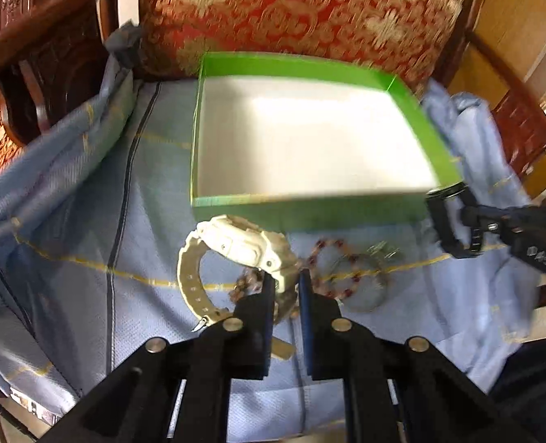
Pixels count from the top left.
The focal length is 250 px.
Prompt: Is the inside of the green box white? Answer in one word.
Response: Yes

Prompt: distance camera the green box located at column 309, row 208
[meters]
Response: 0.197 m.

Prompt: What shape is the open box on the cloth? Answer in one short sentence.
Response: The box is rectangular.

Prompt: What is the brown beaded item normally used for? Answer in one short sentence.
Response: It is normally worn around the wrist as jewelry.

